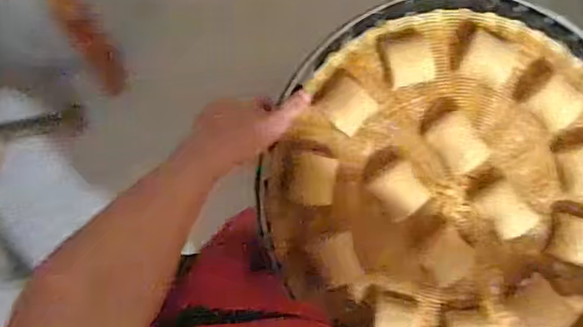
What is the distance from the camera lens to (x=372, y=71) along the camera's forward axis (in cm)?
67.8

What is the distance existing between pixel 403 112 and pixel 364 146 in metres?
0.061

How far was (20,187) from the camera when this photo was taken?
1260 millimetres

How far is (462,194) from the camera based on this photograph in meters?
0.691

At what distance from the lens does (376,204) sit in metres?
0.693

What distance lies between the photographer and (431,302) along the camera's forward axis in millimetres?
696

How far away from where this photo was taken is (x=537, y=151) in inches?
27.00

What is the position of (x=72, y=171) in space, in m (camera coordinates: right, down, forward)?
(-0.500, 0.015, 1.383)

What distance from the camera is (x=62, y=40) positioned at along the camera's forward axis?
130.5cm

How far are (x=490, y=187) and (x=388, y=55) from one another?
195 mm

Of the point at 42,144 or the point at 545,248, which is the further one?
the point at 42,144

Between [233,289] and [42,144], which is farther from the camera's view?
[42,144]

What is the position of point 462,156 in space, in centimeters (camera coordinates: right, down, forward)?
(20.2, -1.0, 68.8)

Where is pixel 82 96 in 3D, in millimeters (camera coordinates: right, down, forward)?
(-483, -158, 1385)

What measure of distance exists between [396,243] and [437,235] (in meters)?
0.049

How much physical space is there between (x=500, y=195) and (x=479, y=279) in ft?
0.324

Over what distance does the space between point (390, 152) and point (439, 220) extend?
0.322 ft

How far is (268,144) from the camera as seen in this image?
0.672 metres

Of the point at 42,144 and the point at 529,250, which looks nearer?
the point at 529,250

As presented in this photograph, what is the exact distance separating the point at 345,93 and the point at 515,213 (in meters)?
0.242

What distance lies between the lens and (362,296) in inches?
27.31
